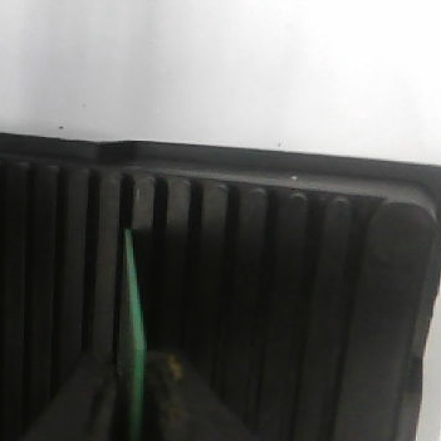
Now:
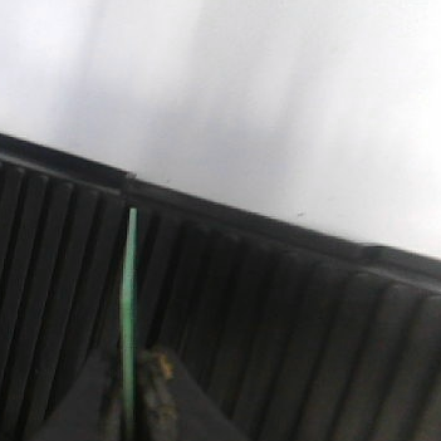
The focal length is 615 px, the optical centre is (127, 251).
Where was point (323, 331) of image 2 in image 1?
[59, 232]
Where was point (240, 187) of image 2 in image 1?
[3, 113]
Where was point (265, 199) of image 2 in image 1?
[27, 119]
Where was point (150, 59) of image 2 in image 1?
out of view
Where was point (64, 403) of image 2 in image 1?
on the gripper
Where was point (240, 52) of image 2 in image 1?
out of view
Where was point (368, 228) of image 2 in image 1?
[121, 127]
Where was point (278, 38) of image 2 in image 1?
out of view
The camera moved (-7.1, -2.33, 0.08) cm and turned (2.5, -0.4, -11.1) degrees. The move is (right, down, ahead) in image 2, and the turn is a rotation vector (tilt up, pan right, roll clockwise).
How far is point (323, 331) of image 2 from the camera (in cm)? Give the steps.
Same point in image 1: (59, 232)
Lens distortion: small
Corrected for the turn = (59, 232) rotated by (-2.5, 0.4, 11.1) degrees = (66, 246)
Parallax in x = 66 - 323 = -257 px
Pixels from centre = 66 - 127 = -61 px
Depth = (focal length · move right - pixels from centre · move ahead) / parallax = (615 · (-7.1) - (-61) · 0.08) / (-257) = (-4366.5 - (-4.88)) / (-257) = -4361.62 / (-257) = 17.0 cm
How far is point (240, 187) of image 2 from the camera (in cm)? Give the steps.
Same point in image 1: (3, 113)
Lens distortion: small
Corrected for the turn = (3, 113) rotated by (-2.5, 0.4, 11.1) degrees = (35, 120)
Parallax in x = 35 - 240 = -205 px
Pixels from centre = 35 - 127 = -92 px
Depth = (focal length · move right - pixels from centre · move ahead) / parallax = (615 · (-7.1) - (-92) · 0.08) / (-205) = (-4366.5 - (-7.36)) / (-205) = -4359.14 / (-205) = 21.3 cm
